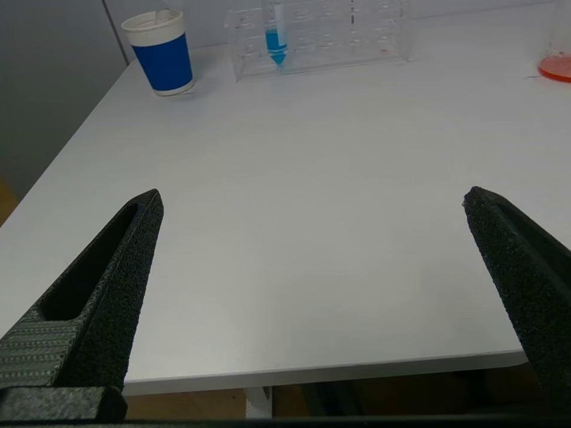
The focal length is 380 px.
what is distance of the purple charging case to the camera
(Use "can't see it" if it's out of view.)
can't see it
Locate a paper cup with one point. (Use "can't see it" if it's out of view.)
(160,50)
